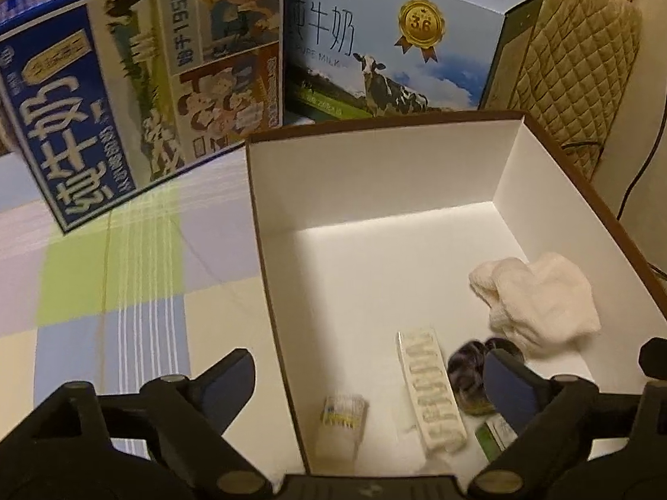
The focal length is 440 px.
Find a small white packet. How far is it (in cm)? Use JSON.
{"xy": [343, 415], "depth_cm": 27.5}
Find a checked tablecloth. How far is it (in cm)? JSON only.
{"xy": [56, 288], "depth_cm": 33.3}
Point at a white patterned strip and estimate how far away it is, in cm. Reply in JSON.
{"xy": [435, 394], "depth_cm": 27.4}
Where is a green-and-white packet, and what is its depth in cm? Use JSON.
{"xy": [494, 433], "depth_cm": 27.2}
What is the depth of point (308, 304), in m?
0.355
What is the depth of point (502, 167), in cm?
41.6
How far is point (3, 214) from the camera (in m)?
0.373
